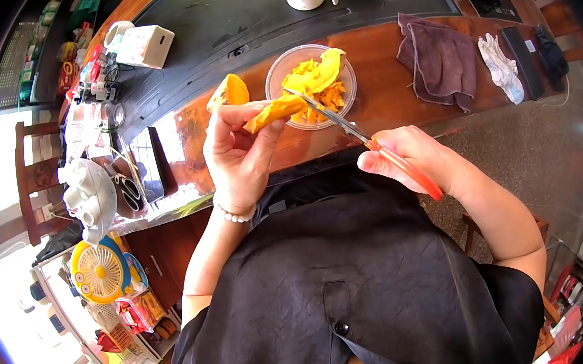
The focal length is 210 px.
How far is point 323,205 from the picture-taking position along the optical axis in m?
0.285

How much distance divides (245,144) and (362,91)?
0.189 meters

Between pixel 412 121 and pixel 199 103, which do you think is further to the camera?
pixel 199 103

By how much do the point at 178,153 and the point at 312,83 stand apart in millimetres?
534

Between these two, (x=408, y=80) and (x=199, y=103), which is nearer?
(x=408, y=80)

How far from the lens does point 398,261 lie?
0.178m

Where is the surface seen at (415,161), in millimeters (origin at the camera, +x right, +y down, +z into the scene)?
(120, -21, 182)

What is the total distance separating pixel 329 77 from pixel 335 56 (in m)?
0.028

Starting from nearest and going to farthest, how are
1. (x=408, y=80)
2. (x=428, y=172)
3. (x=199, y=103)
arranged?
(x=428, y=172) → (x=408, y=80) → (x=199, y=103)

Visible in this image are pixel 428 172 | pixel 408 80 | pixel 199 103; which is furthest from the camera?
pixel 199 103

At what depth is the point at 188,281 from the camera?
0.920 feet

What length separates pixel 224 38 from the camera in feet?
1.086

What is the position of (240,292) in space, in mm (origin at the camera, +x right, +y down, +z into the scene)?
(-56, 119, 203)

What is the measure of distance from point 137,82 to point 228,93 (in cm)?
34.4

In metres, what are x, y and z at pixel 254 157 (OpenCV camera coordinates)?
(-0.037, -0.024, 0.206)

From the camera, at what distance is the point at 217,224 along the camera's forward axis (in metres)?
0.250

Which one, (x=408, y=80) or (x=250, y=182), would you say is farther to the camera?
(x=408, y=80)

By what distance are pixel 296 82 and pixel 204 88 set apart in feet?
0.646

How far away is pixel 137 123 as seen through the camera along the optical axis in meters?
0.410

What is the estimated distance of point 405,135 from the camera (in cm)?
19.9

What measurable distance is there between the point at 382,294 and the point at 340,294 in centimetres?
4.0

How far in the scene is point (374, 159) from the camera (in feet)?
0.631

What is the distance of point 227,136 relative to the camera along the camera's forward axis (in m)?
0.197
